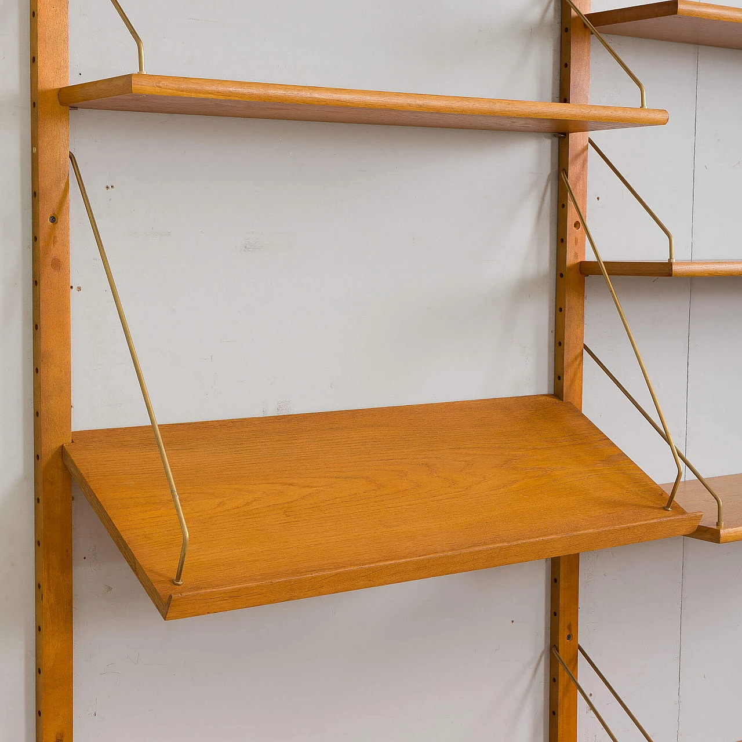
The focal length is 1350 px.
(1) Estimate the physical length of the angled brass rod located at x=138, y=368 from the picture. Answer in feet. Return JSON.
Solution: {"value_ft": 1.8}
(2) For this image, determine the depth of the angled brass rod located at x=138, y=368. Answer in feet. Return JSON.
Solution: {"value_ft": 5.4}
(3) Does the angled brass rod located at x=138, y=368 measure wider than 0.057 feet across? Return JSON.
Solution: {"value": false}
